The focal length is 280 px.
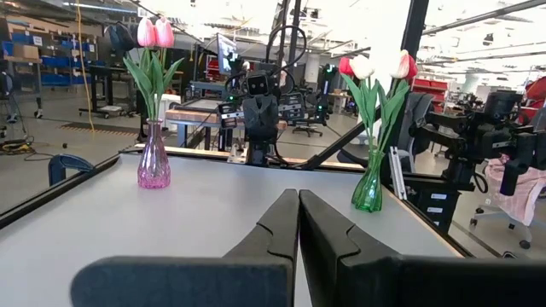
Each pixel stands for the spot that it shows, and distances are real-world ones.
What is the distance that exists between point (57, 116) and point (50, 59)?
949 millimetres

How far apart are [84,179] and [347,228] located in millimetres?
670

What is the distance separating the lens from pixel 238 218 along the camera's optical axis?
19.92 inches

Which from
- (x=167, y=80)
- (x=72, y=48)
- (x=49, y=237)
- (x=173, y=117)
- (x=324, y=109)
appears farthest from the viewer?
(x=72, y=48)

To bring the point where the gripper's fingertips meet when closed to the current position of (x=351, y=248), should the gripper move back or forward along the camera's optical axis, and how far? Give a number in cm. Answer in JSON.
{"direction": "back", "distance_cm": 4.8}

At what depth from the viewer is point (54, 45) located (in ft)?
14.95

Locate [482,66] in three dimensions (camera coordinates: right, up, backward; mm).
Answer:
(3243, 1402, -4272)

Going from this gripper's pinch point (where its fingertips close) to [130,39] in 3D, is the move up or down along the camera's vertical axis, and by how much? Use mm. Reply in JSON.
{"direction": "up", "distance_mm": 218}

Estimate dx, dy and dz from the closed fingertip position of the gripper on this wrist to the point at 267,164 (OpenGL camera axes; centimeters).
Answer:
(-3.1, -0.4, -66.5)

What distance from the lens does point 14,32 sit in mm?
4112

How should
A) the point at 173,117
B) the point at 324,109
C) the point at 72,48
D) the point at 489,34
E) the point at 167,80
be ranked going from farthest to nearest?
the point at 72,48 > the point at 489,34 > the point at 324,109 > the point at 173,117 > the point at 167,80

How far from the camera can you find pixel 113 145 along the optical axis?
3713mm

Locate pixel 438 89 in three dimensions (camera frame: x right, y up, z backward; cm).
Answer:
(237.9, 96.0, -400.0)

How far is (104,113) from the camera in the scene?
507.8cm

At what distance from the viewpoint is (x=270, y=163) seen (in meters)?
0.81

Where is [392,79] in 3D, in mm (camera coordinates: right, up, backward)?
(230, 149, -540)

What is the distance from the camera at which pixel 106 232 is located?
1.393ft

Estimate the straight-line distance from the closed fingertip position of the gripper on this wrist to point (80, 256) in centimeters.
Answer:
39.1

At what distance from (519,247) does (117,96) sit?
251.03 inches

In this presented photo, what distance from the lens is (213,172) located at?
0.71 m

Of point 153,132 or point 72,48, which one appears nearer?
point 153,132

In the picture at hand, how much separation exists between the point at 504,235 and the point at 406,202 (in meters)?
2.57

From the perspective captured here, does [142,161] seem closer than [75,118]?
Yes

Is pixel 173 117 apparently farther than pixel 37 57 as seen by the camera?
No

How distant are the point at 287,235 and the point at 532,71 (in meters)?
5.48

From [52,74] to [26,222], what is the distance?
5665mm

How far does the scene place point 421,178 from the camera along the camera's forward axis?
0.81 meters
